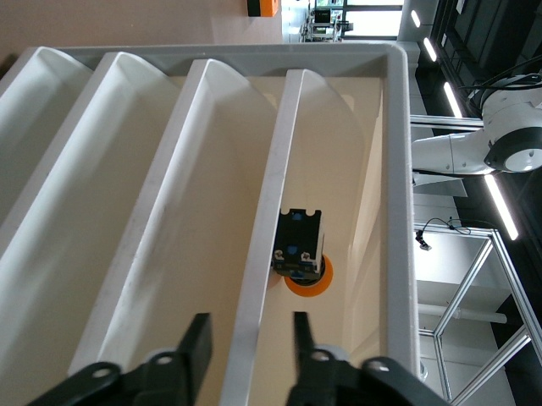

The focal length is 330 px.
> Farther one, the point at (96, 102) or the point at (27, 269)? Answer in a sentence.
It's the point at (96, 102).
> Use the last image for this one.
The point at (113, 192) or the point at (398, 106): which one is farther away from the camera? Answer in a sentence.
The point at (113, 192) is the more distant one.
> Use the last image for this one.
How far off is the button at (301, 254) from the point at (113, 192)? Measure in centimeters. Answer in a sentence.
I'd say 14.2 centimetres.
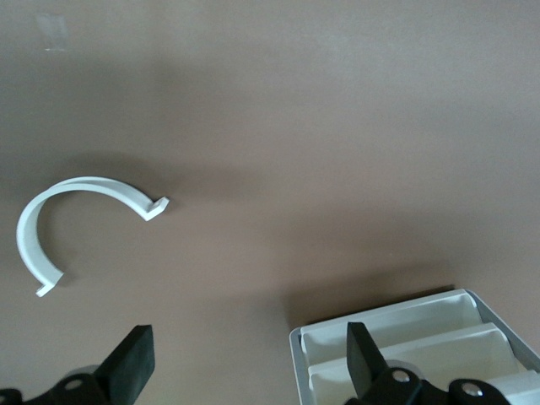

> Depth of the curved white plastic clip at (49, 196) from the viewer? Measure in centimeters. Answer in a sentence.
The depth is 35.2 centimetres.
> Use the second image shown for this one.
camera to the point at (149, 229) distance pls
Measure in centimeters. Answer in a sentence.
It's roughly 39.8 centimetres from the lens.
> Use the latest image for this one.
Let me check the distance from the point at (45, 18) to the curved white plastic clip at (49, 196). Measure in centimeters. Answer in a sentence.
The distance is about 17.3 centimetres.
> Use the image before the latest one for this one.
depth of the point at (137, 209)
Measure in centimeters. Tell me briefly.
About 17.4 centimetres from the camera.
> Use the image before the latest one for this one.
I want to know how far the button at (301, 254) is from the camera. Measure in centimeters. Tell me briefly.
20.5 centimetres.
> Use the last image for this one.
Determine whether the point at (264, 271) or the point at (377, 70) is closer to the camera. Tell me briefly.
The point at (377, 70), it seems.
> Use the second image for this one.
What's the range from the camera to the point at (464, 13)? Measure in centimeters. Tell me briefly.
Close to 33.3 centimetres.
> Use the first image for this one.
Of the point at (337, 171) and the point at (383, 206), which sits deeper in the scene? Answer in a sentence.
That would be the point at (337, 171).
